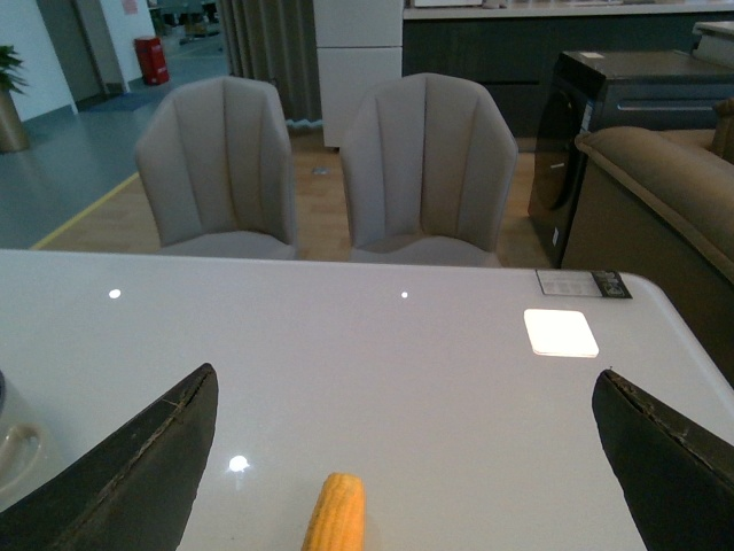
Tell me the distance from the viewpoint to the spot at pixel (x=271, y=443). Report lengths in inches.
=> It's about 19.5 in away.
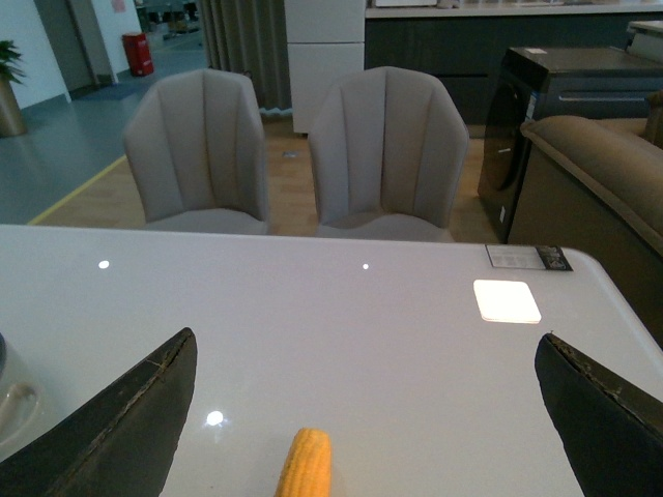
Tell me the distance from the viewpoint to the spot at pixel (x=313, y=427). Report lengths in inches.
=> It's about 18.1 in away.
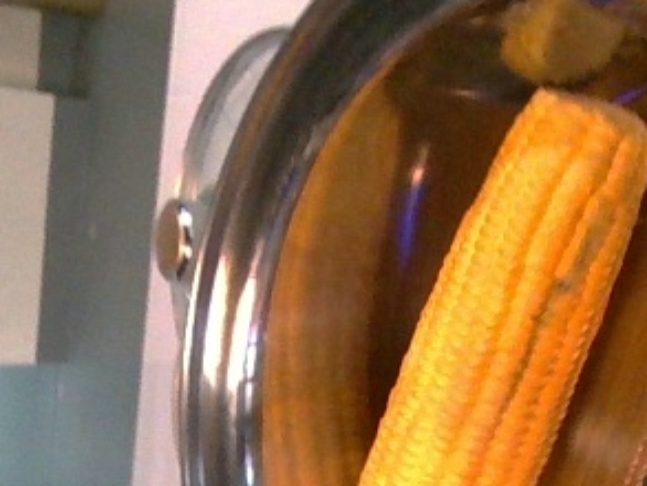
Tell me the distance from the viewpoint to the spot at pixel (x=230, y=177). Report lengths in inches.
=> It's about 11.4 in away.
